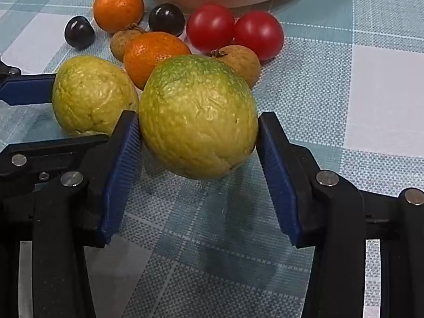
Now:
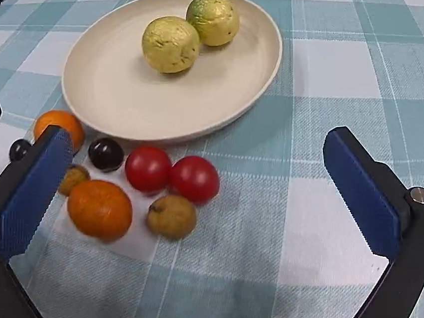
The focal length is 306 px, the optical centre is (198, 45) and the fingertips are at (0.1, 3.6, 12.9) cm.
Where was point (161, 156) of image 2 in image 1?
[224, 13]
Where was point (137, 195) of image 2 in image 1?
[199, 51]
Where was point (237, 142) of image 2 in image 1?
[299, 12]
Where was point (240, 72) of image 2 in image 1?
out of view
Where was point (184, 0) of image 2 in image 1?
out of view
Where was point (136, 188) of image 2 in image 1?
[198, 46]
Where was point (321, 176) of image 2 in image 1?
[384, 45]
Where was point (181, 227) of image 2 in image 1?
[245, 70]
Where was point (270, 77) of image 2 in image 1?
out of view
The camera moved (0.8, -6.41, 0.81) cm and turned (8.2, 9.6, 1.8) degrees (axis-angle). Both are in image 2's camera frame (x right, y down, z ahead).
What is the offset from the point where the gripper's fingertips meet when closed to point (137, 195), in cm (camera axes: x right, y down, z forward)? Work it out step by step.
Match in image 1: (199, 51)
Lens distortion: too large to triangulate
Depth by eye ~ 18.7 cm
Right of the camera ~ -4.1 cm
Down from the camera ~ 10.1 cm
From the fingertips = (right, down, depth) - fingertips = (-4.1, 10.1, 18.7) - (0.1, 3.6, 12.9) = (-4.2, 6.5, 5.8) cm
Would closing now pinch that exact spot? no
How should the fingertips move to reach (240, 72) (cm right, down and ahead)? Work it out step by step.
Match in image 1: out of view, so can't triangulate
Depth by eye ~ 26.2 cm
Right of the camera = (x - centre x) * depth / focal length = (240 - 198) * 26.2 / 306 = 3.6 cm
Down from the camera = (y - centre y) * depth / focal length = (72 - 45) * 26.2 / 306 = 2.3 cm
From the fingertips = (right, down, depth) - fingertips = (3.6, 2.3, 26.2) - (0.1, 3.6, 12.9) = (3.5, -1.3, 13.3) cm
Would closing now pinch that exact spot? no
